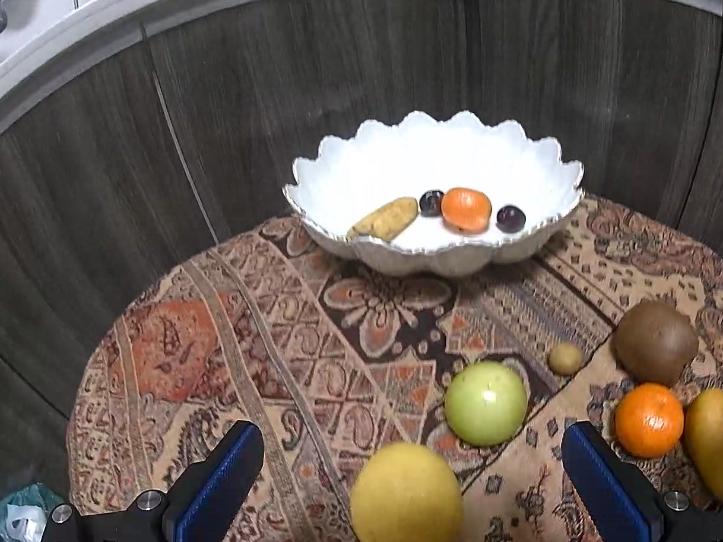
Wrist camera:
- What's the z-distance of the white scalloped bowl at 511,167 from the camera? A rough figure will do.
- Looks like 38 centimeters.
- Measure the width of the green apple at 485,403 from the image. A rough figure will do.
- My estimate is 5 centimeters.
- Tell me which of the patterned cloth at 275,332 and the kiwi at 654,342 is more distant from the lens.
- Probably the patterned cloth.
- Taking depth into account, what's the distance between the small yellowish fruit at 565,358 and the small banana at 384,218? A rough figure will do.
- They're about 19 centimeters apart.
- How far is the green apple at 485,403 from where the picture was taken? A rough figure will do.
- About 19 centimeters from the camera.
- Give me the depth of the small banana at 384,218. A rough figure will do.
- It's roughly 32 centimeters from the lens.
